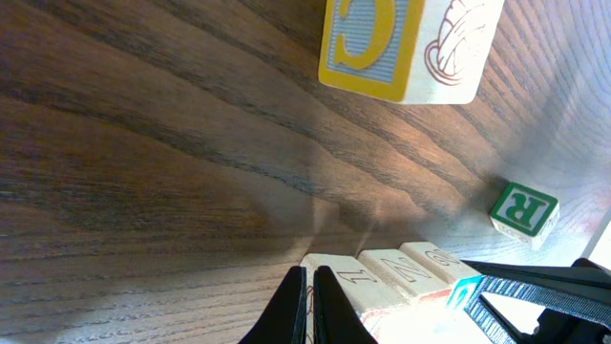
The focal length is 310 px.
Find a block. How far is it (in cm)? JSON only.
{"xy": [406, 47], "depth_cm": 6.1}
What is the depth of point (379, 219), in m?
0.132
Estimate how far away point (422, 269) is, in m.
0.134
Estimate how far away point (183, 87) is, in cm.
6.6
